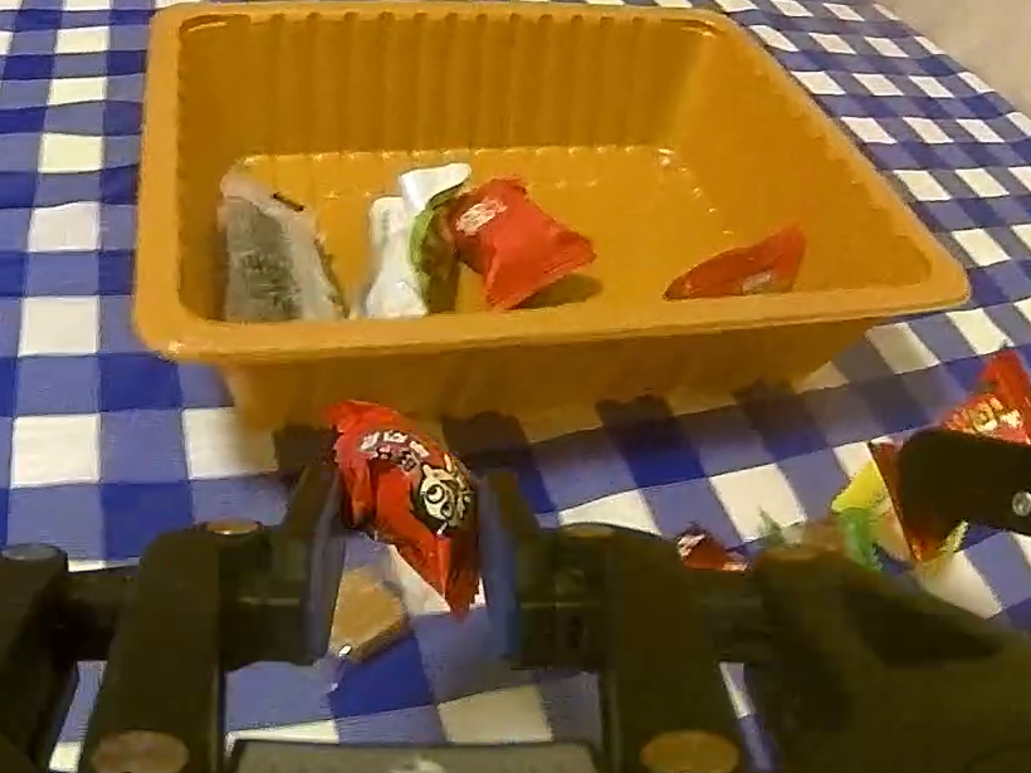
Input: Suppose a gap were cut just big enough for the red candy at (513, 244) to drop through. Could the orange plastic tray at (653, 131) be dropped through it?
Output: no
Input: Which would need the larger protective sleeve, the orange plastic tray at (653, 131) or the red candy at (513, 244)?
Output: the orange plastic tray
